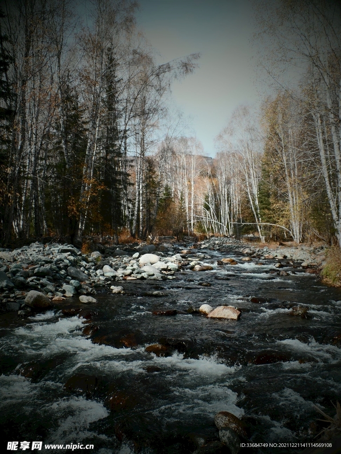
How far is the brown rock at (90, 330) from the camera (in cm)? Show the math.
Edge pixels: (82, 329), (98, 329)
True span ≈ 25.1 cm
Apparent span = 98 - 82 = 16 px
Focal length ≈ 230 px
Distance from the camera = focal length · true span / apparent span = 230 · 25.1 / 16 = 360.8 cm
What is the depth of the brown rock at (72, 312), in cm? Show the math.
Edge pixels: (61, 310), (81, 309)
True span ≈ 37.9 cm
Apparent span = √((81 - 61)² + (310 - 309)²) = 20 px
Distance from the camera = focal length · true span / apparent span = 230 · 37.9 / 20 = 435.9 cm
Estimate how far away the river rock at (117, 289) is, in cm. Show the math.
Edge pixels: (110, 288), (123, 289)
True span ≈ 34.8 cm
Apparent span = √((123 - 110)² + (289 - 288)²) = 13 px
Distance from the camera = focal length · true span / apparent span = 230 · 34.8 / 13 = 615.7 cm
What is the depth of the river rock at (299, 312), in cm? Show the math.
Edge pixels: (288, 312), (307, 317)
True span ≈ 37.1 cm
Apparent span = √((307 - 288)² + (317 - 312)²) = 20 px
Distance from the camera = focal length · true span / apparent span = 230 · 37.1 / 20 = 426.6 cm
